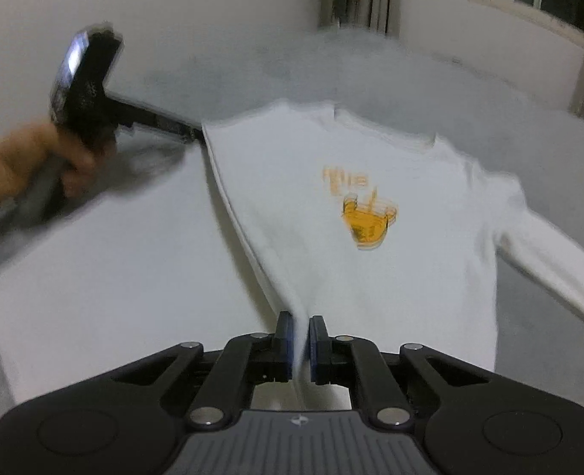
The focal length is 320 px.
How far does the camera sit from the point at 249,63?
0.686m

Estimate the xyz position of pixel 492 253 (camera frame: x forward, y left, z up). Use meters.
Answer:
(0.235, -0.173, -0.013)

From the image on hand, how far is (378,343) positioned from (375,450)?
0.144 metres

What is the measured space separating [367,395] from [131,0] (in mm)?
1550

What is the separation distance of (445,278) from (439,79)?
29.93 inches

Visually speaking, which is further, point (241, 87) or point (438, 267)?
point (241, 87)

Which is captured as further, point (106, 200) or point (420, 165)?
point (420, 165)

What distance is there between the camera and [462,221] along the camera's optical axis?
26.6 centimetres

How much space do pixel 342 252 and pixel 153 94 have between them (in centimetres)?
48.4

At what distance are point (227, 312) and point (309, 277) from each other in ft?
0.195

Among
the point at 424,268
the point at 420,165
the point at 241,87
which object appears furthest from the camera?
the point at 241,87

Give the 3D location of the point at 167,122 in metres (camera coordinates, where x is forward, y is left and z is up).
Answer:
(0.272, 0.118, 0.109)

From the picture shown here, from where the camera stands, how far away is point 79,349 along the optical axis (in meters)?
0.165

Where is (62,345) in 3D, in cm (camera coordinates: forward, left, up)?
(16.5, 15.6, -7.1)

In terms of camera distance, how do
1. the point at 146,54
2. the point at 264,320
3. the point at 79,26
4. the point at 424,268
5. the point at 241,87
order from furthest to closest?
the point at 146,54
the point at 79,26
the point at 241,87
the point at 424,268
the point at 264,320

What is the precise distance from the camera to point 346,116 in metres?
0.424

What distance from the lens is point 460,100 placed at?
609 millimetres

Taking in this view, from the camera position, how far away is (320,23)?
2.149m

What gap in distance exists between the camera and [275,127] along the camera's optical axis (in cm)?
38.6

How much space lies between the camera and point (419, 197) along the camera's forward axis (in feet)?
0.966

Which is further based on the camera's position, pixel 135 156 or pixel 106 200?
pixel 135 156

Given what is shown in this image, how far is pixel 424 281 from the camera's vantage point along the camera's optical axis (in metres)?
0.218

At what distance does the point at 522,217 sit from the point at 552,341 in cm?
15.0
